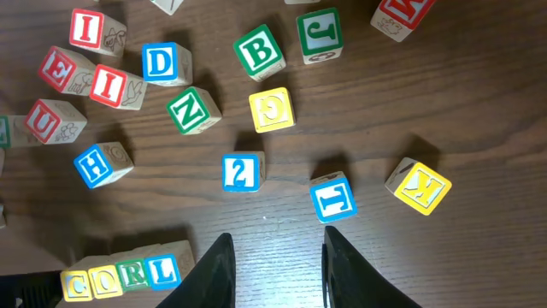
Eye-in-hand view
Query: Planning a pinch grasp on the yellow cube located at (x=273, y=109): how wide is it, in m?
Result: I'd put it at 0.032 meters.
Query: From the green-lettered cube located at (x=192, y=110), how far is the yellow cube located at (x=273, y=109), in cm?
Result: They're about 6.5 centimeters apart.
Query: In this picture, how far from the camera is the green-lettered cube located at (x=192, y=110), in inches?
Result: Roughly 8.7 inches.
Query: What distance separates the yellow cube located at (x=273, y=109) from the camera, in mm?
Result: Estimated at 212 millimeters.
